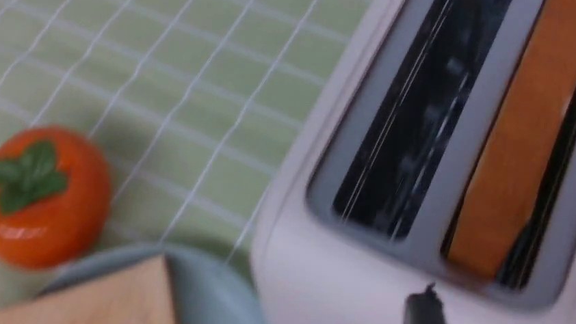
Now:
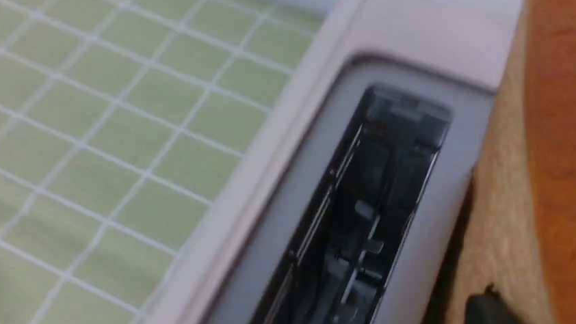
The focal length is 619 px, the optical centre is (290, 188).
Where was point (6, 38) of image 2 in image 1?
out of view
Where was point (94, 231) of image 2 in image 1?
[238, 111]
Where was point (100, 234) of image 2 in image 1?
[243, 113]
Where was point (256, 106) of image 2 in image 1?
out of view
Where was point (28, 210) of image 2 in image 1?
[187, 99]
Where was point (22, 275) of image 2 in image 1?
[187, 147]
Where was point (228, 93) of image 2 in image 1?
out of view
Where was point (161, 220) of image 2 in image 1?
[290, 101]
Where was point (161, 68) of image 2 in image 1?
out of view
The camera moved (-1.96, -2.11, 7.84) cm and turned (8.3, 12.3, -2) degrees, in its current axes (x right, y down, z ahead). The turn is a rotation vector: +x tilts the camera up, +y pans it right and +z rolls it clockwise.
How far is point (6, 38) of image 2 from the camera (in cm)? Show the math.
Match in image 1: out of view, so can't triangulate
Depth by eye ≈ 50.5 cm
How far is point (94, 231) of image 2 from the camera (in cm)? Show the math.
Match in image 1: (238, 111)
Lens distortion: small
With the camera's turn undone = (238, 111) rotated by (-8.3, -12.3, 2) degrees = (102, 196)
Shift in y = 196 − 231 = -35 px
Pixels from centre = 196 − 188 = 8 px
Depth = (focal length × move down − pixels from centre × move ahead) / shift = (619 × (-2.11) − 8 × 7.84) / (-35) = (-1306.09 − 62.72) / (-35) = -1368.81 / (-35) = 39.1 cm
